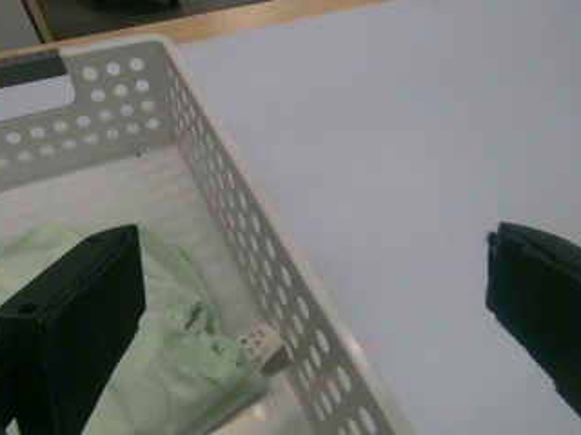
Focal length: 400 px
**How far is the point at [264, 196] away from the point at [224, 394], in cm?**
Roughly 8.6 cm

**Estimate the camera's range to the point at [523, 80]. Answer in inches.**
Roughly 15.4 in

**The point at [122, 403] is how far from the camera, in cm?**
Roughly 16.6 cm

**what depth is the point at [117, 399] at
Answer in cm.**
Roughly 16.8 cm

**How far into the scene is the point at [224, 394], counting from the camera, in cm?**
Roughly 16.7 cm

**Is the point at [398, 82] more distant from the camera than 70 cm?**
No

